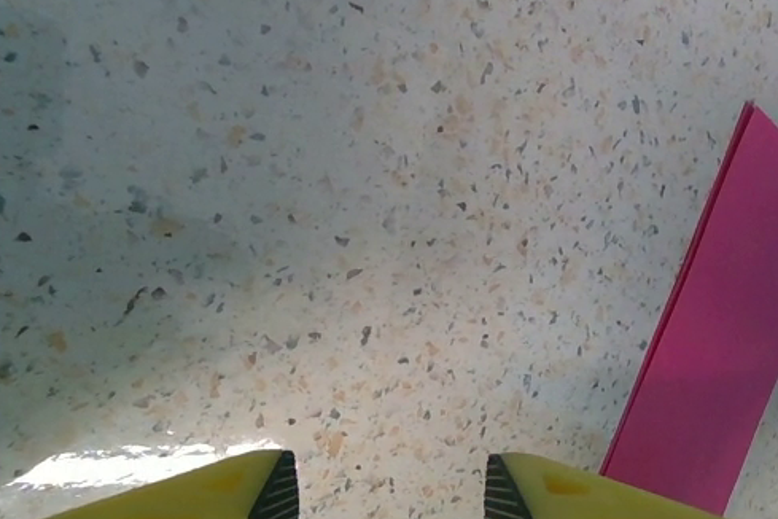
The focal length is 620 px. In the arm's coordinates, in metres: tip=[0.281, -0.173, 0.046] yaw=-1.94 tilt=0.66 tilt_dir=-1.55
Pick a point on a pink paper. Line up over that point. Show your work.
Pink paper: at (774, 212)
Spot straight below the gripper: (282, 388)
Error right in the picture: about 0.192 m
Error up in the picture: about 0.016 m
Picture right, in the arm's axes = (cos(yaw), sin(yaw)) = (cos(-1.94), sin(-1.94)) = (-0.361, -0.933)
Picture up, in the arm's axes = (-sin(yaw), cos(yaw)) = (0.933, -0.361)
Move = error right * picture right + error up * picture up = 0.192 * (-0.361, -0.933) + 0.016 * (0.933, -0.361) = (-0.054, -0.185) m
New position = tip + move = (0.281, -0.173) + (-0.054, -0.185) = (0.227, -0.358) m
Length of the move = sqrt((-0.054)^2 + (-0.185)^2) = 0.193 m
Lined up before the move (within 0.02 m)? 0.193 >= 0.02, so no
